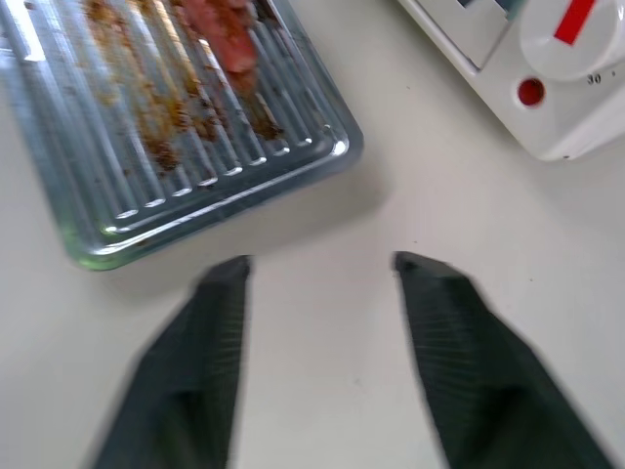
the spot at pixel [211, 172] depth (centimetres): 18
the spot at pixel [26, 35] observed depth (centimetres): 18
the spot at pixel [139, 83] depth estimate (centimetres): 19
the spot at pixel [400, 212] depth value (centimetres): 20
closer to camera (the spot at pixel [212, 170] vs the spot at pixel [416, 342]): spot at pixel [416, 342]
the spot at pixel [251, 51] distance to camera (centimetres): 20
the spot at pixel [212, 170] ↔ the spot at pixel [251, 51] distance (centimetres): 7
